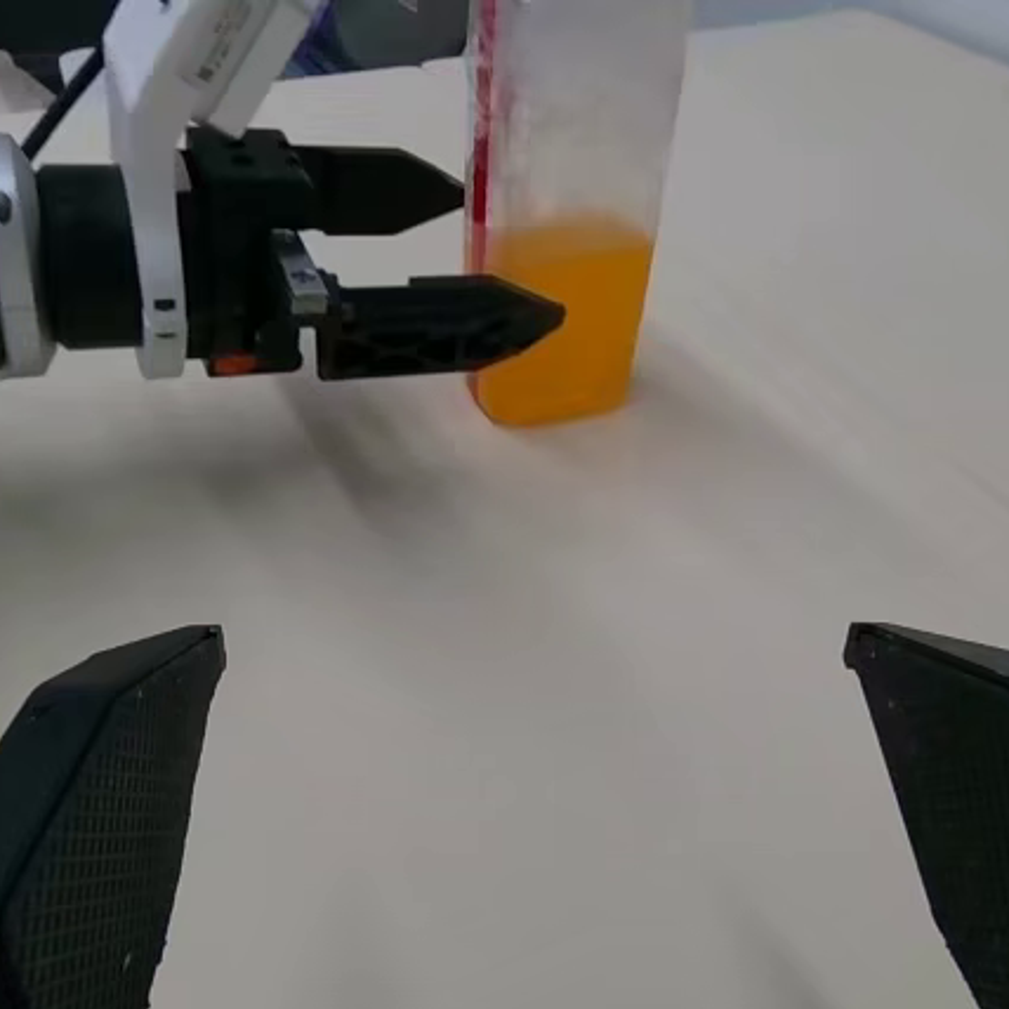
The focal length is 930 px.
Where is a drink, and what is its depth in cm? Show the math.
Location: (588, 265)
Opposite edges: (548, 422), (573, 221)
Apparent size = √((573 - 548)² + (422 - 221)²) = 203 px
Actual size ≈ 7.0 cm
Depth = focal length × actual size / apparent size = 930 × 7.0 / 203 = 32.1 cm
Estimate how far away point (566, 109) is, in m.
0.27
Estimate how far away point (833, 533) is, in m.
0.29
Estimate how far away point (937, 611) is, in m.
0.27
